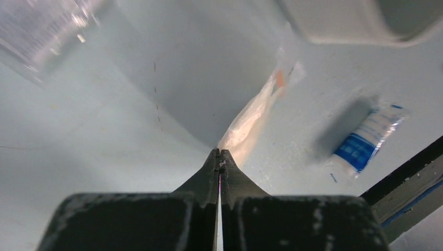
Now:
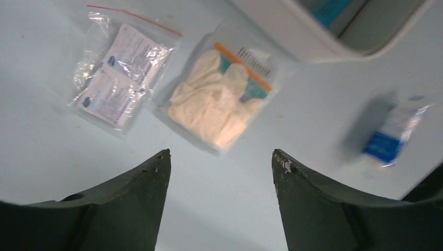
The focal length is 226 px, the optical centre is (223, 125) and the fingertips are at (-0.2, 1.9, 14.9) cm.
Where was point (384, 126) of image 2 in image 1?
[361, 130]
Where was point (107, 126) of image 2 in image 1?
[14, 60]
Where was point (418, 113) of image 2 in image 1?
[394, 124]
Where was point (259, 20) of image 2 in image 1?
out of view
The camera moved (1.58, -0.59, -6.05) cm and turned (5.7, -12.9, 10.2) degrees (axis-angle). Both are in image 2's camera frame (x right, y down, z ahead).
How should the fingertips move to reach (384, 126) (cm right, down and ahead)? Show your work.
Same point in image 1: (361, 130)
Lens distortion: small
Corrected for the turn = (361, 130) rotated by (-5.7, 12.9, -10.2) degrees = (444, 121)
Shift in x = 444 - 384 = 60 px
Pixels from centre = 444 - 223 = 221 px
Depth = (focal length × move right - pixels from centre × move ahead) / shift = (226 × 1.58 - 221 × (-6.05)) / 60 = (357.08 - (-1337.05)) / 60 = 1694.13 / 60 = 28.2 cm
Right of the camera ≈ 20.4 cm
Down from the camera ≈ 0.1 cm
From the fingertips = (right, down, depth) - fingertips = (20.4, 0.1, 28.2) - (-0.2, 1.9, 14.9) = (20.6, -1.8, 13.3) cm
Between the fingers? no
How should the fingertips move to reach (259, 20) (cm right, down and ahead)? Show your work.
Same point in image 1: out of view, so can't triangulate
Depth by eye ≈ 22.5 cm
Right of the camera = (x - centre x) × depth / focal length = (259 - 223) × 22.5 / 226 = 3.6 cm
Down from the camera = (y - centre y) × depth / focal length = (20 - 125) × 22.5 / 226 = -10.5 cm
From the fingertips = (right, down, depth) - fingertips = (3.6, -10.5, 22.5) - (-0.2, 1.9, 14.9) = (3.8, -12.4, 7.6) cm
Between the fingers? no
